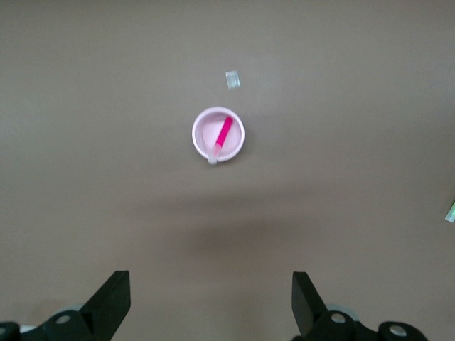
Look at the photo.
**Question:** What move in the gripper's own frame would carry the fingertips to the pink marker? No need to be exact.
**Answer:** Right by 1 centimetre / up by 13 centimetres / forward by 36 centimetres

